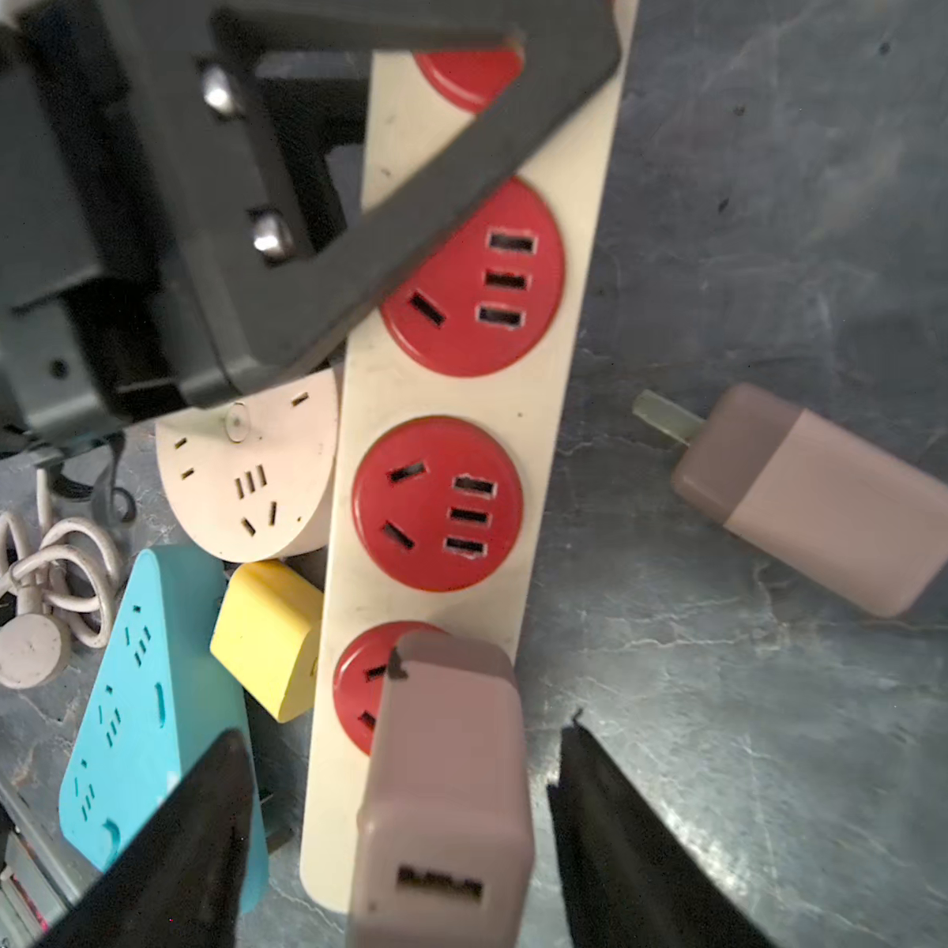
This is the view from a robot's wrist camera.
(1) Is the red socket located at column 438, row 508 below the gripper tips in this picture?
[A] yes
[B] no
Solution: [B]
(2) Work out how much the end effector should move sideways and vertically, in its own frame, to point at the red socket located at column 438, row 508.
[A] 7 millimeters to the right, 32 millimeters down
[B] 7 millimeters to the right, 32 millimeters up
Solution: [B]
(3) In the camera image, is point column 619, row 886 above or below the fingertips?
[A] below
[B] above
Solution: [A]
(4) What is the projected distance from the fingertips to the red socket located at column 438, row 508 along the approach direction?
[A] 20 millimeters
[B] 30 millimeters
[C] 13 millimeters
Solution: [B]
